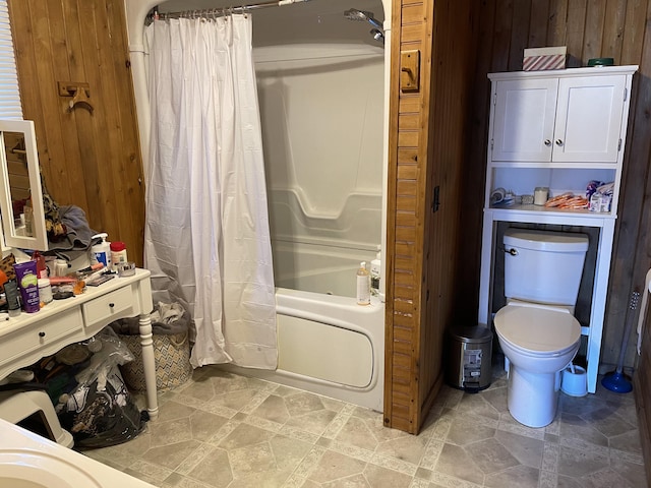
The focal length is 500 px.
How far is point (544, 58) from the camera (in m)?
2.439
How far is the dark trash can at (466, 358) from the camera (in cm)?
263.3
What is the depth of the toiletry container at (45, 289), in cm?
188.5
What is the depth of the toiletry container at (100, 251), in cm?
227.5
